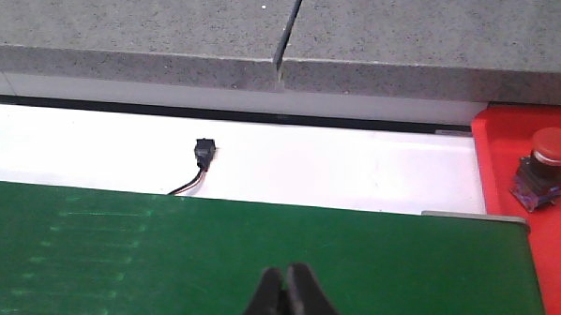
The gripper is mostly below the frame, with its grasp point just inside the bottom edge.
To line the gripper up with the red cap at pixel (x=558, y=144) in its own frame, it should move 23 centimeters to the right and 4 centimeters down.
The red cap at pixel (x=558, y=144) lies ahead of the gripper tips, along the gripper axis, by 28 centimeters.
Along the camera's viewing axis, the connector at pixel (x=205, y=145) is 51 centimeters out.
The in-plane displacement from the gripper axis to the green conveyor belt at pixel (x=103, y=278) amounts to 14 centimeters to the left and 12 centimeters down.
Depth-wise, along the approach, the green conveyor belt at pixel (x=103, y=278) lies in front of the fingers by 20 centimeters.
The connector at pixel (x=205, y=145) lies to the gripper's left.
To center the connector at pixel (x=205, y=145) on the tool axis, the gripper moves 9 centimeters to the left and 8 centimeters down.
